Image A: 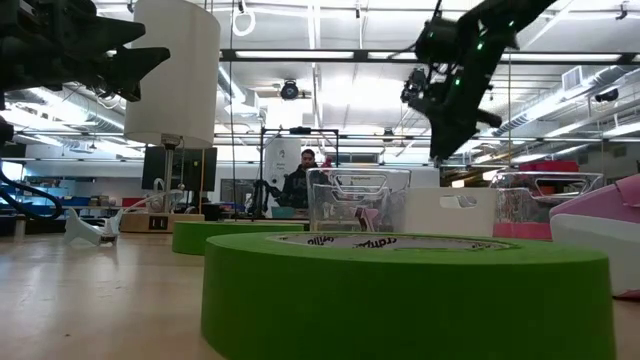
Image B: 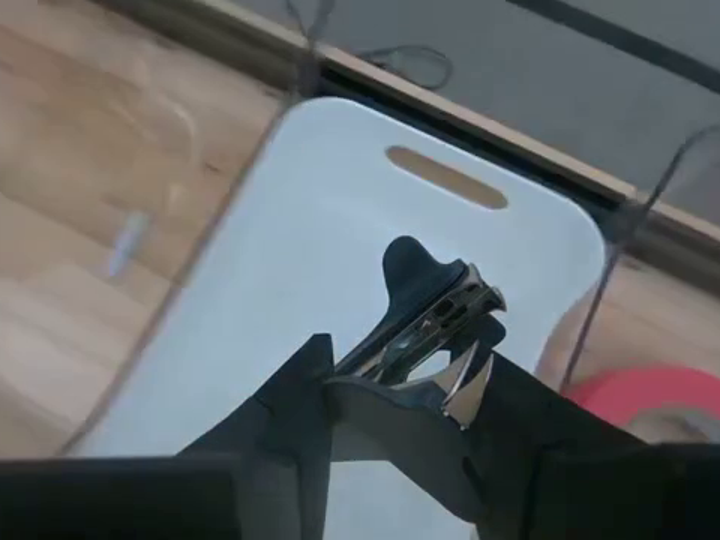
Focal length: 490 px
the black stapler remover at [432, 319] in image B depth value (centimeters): 10.4
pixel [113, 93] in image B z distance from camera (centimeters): 28.5
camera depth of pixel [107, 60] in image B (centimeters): 29.0
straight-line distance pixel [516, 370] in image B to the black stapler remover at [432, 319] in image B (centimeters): 2.3
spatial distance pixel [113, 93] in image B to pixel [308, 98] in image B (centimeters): 11.6
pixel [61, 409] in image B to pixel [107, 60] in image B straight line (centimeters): 20.4
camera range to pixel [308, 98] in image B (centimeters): 28.9
